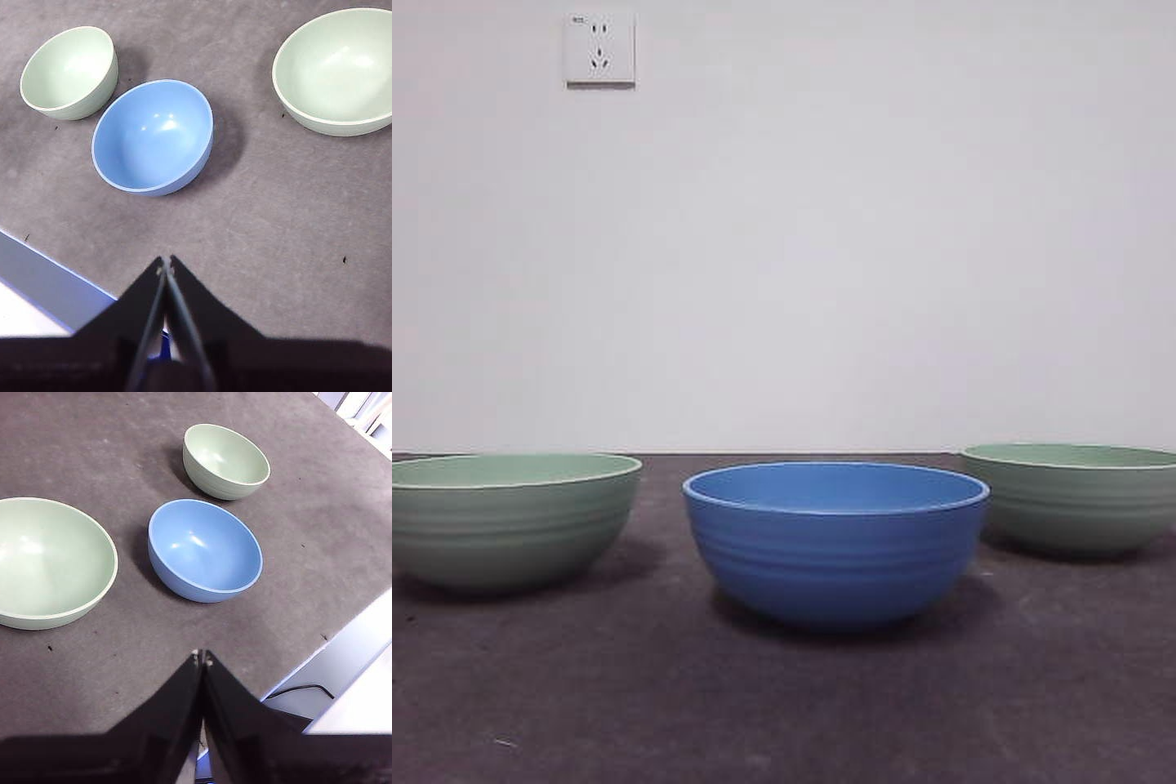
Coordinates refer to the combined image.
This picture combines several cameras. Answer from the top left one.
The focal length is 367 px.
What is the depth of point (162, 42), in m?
0.51
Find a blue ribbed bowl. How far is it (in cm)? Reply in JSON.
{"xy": [153, 135], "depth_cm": 44.1}
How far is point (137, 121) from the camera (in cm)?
43.7
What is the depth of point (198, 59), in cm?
47.9
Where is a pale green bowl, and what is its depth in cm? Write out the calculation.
Position in the image: (71, 73)
Opposite edges: (50, 117), (95, 27)
Size in pixels = sqrt((95 - 50)^2 + (117 - 27)^2) = 101 px
Physical size ≈ 13.6 cm
Depth = focal length * physical size / size in pixels = 367 * 13.6 / 101 = 49.4 cm
